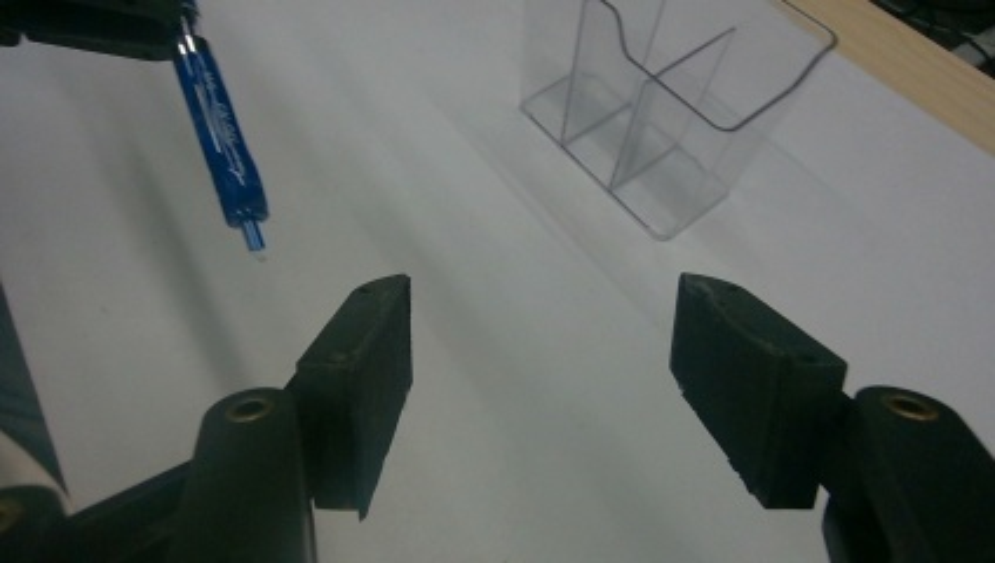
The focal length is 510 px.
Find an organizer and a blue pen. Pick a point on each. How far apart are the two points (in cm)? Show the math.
Organizer: at (693, 83), depth ≈ 29.3 cm
Blue pen: at (217, 123), depth ≈ 14.4 cm
Offset across the image ≈ 20.5 cm
Depth offset = 29.3 - 14.4 = 14.9 cm
Distance = sqrt(offset across the image^2 + depth offset^2) = sqrt(20.5^2 + 14.9^2) = 25.3 cm
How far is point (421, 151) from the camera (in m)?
0.30
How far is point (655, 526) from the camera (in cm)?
21.4
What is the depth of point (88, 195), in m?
0.29
